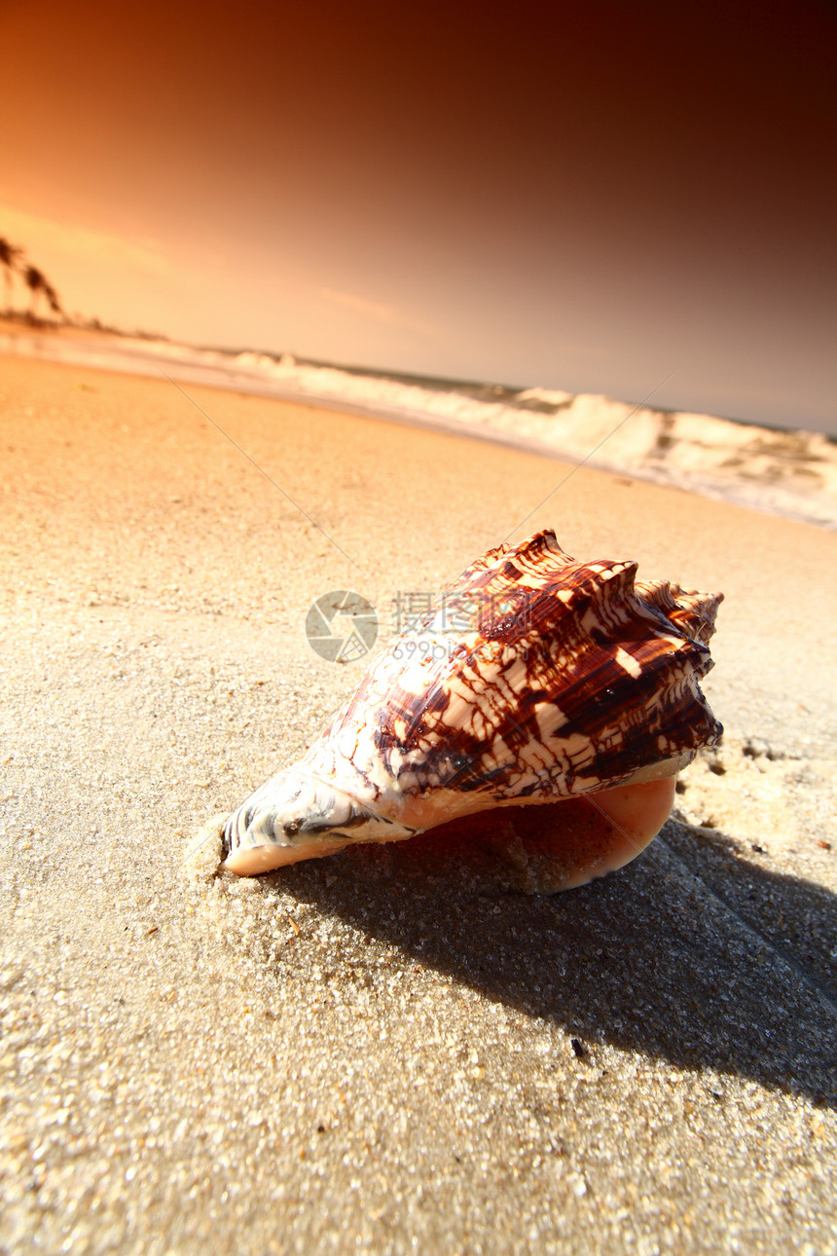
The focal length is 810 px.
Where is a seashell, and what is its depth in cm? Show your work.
Pixel: (507, 723)
Endpoints: (225, 840), (710, 633)
Size in the image = √((710 − 225)² + (840 − 633)²) = 527 px
True size ≈ 12.0 cm
Distance from the camera = focal length × true size ÷ size in the image = 810 × 12.0 ÷ 527 = 18.4 cm
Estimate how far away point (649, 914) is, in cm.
20.7
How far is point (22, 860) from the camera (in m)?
0.182
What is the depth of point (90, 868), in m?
0.185
